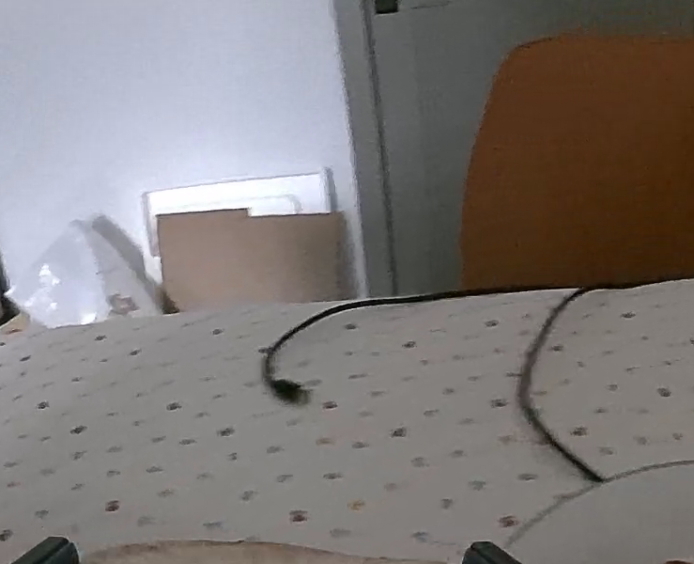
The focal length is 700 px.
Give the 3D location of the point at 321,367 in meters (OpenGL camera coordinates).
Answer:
(-0.014, -0.048, -0.397)

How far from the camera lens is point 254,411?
0.361 meters

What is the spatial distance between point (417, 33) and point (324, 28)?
0.204 metres

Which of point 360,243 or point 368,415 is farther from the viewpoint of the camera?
point 360,243

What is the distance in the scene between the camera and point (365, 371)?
388 mm

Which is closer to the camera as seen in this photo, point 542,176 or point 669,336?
point 669,336

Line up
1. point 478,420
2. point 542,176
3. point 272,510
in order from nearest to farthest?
point 272,510
point 478,420
point 542,176

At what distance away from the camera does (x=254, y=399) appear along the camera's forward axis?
0.372 meters

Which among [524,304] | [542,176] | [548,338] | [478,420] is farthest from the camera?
[542,176]

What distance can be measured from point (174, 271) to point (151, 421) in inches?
52.41

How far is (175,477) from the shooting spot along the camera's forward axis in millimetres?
315

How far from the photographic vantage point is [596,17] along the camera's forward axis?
143.3 centimetres

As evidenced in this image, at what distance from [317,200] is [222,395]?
1.270 m

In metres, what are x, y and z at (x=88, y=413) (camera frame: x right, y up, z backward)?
(-0.146, -0.072, -0.375)

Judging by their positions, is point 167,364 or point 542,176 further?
point 542,176

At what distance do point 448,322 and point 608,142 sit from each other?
29.4 centimetres

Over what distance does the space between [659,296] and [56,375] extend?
394 mm

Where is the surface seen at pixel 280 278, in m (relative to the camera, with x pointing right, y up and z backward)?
(-0.151, 0.008, -1.607)

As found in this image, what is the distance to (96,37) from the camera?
5.041ft

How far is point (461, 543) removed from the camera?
26.0 cm

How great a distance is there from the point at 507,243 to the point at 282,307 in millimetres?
213

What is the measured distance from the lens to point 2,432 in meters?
0.365

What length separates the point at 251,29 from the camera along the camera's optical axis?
151.7cm
